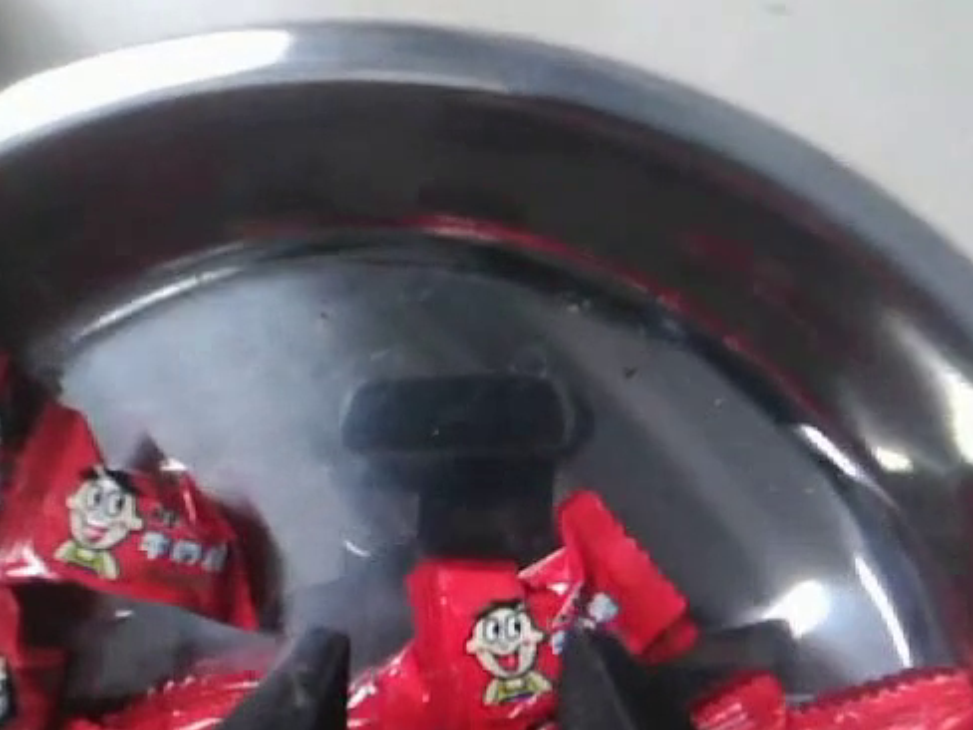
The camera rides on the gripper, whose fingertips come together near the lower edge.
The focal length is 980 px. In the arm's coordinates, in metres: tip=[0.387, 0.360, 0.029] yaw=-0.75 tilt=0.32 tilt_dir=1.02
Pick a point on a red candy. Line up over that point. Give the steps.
Red candy: at (499, 639)
Where the gripper would land: (468, 642)
Offset right in the picture ≈ 0.005 m
Offset up in the picture ≈ 0.001 m
Picture right, in the arm's axes = (cos(yaw), sin(yaw)) = (cos(-0.75), sin(-0.75)) = (0.732, -0.682)
Picture up, in the arm's axes = (-sin(yaw), cos(yaw)) = (0.682, 0.732)
Move = offset right × picture right + offset up × picture up = 0.005 × (0.732, -0.682) + 0.001 × (0.682, 0.732) = (0.004, -0.003) m
Target = tip + move = (0.387, 0.360) + (0.004, -0.003) = (0.391, 0.357) m
Distance to move = √(0.004² + (-0.003)²) = 0.005 m
Lined up to begin with (within 0.02 m)? 0.005 < 0.02, so yes
